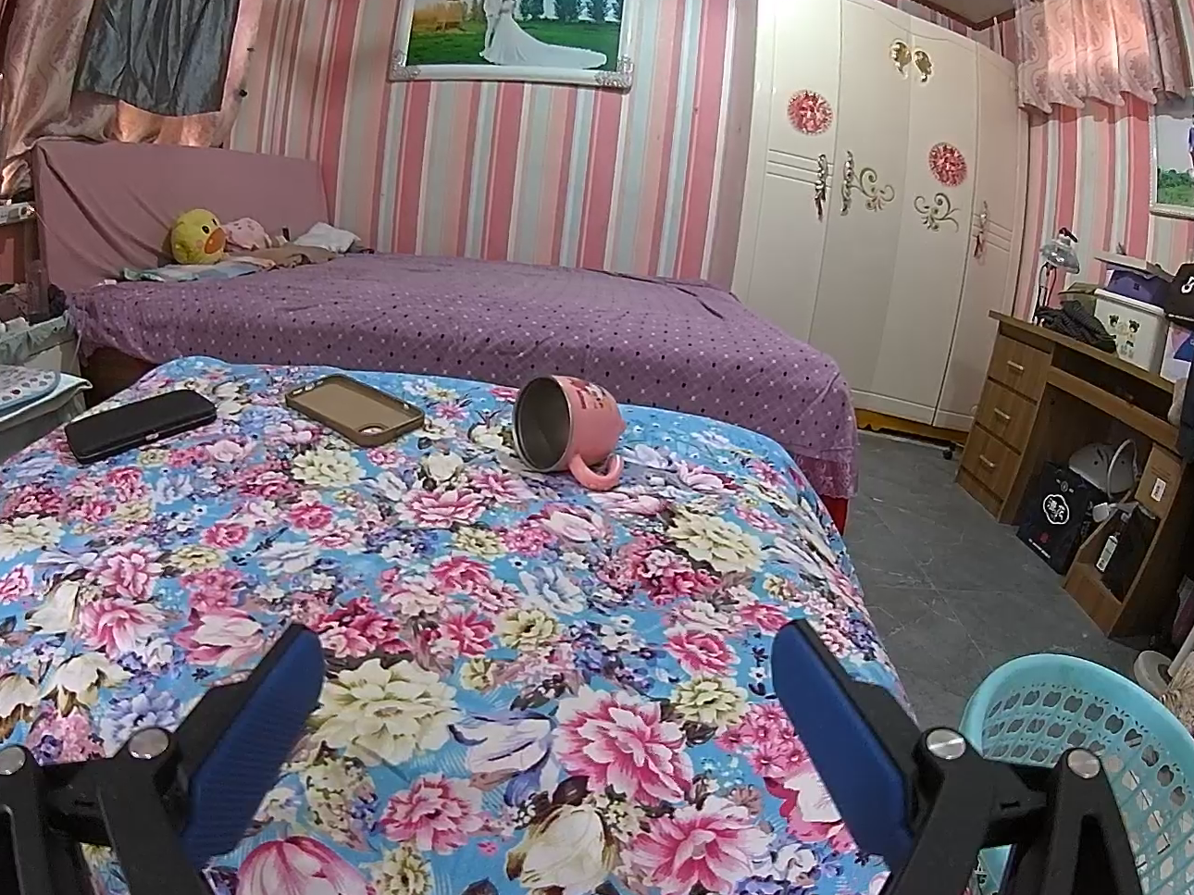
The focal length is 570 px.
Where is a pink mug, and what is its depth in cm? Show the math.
Location: (565, 423)
Endpoints: (513, 410), (614, 444)
Size in pixels = sqrt((614 - 513)**2 + (444 - 410)**2) = 107 px
True size ~ 9.1 cm
Distance from the camera = focal length * true size / size in pixels = 570 * 9.1 / 107 = 48.5 cm
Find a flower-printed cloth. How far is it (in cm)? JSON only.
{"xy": [550, 815], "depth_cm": 18.6}
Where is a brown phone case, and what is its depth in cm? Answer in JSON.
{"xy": [365, 415], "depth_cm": 51.4}
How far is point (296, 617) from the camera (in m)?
0.27
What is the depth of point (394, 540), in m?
0.34
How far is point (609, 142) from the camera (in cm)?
262.7
